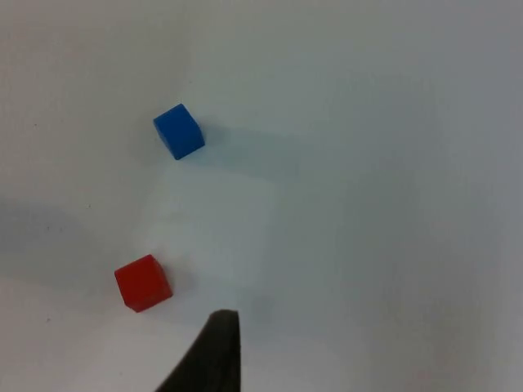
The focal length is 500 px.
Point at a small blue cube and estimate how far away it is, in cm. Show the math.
Position in the image: (178, 130)
Edge pixels: (167, 111), (191, 152)
Span in pixels = √((191 - 167)² + (152 - 111)²) = 48 px
True span ≈ 3.8 cm
Depth = focal length · true span / span in pixels = 500 · 3.8 / 48 = 39.6 cm
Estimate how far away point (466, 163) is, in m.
0.404
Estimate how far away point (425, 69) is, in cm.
43.9
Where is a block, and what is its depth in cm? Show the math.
Position in the image: (142, 282)
Edge pixels: (131, 262), (153, 305)
Span in pixels = √((153 - 131)² + (305 - 262)²) = 48 px
True span ≈ 3.7 cm
Depth = focal length · true span / span in pixels = 500 · 3.7 / 48 = 38.5 cm
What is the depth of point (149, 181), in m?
0.420
